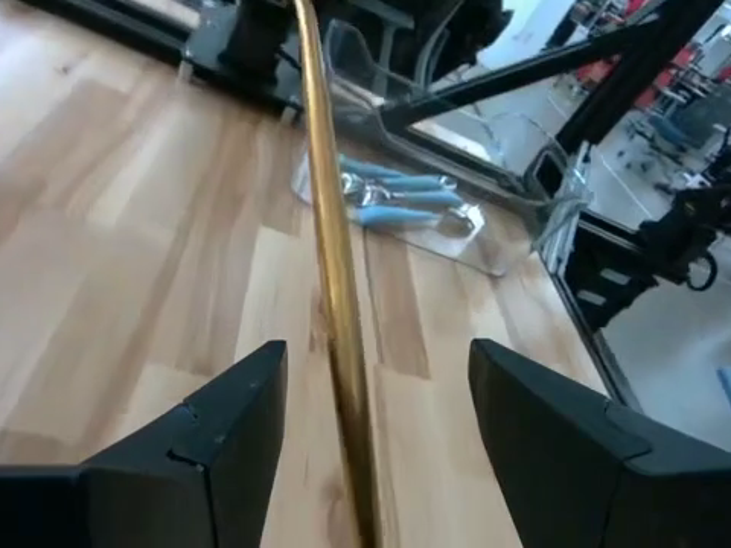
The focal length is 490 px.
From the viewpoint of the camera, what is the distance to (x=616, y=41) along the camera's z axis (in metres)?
0.496

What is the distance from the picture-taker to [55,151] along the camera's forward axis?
317 mm

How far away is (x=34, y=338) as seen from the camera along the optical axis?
222 millimetres

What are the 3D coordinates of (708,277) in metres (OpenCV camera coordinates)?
(0.471, 0.006, 0.699)

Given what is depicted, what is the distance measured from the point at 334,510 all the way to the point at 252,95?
15.79 inches

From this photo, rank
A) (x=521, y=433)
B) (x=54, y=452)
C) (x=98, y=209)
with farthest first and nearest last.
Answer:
1. (x=98, y=209)
2. (x=54, y=452)
3. (x=521, y=433)

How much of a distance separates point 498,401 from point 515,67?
0.502 m

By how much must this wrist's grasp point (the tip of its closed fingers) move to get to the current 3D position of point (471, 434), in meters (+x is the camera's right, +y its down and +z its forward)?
(0.063, 0.082, 0.205)

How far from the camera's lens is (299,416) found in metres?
0.263

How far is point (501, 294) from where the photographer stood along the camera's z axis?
459 millimetres

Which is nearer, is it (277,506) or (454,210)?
(277,506)

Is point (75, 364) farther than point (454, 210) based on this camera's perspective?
No

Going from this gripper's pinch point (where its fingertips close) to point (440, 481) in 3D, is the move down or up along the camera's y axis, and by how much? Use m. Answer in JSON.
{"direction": "down", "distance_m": 0.097}

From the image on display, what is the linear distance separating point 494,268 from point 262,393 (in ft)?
1.381

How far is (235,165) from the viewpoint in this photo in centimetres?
40.4

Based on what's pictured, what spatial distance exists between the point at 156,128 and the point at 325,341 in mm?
228

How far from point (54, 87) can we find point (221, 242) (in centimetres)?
18.9

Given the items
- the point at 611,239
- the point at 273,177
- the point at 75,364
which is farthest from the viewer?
the point at 611,239

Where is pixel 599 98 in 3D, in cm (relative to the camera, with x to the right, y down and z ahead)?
(24.6, -18.6, 53.4)

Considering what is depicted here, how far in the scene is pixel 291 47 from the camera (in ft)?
1.666

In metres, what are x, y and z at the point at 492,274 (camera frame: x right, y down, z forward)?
(0.121, 0.001, 0.478)

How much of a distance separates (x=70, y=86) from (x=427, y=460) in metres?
0.381

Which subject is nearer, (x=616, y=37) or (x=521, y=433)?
(x=521, y=433)

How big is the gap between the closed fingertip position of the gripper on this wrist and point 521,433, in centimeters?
3.5

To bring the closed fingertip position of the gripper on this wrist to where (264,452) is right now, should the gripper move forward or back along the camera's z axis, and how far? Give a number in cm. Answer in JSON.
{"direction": "back", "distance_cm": 2.7}

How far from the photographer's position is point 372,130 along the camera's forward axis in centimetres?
44.0

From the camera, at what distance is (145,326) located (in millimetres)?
256
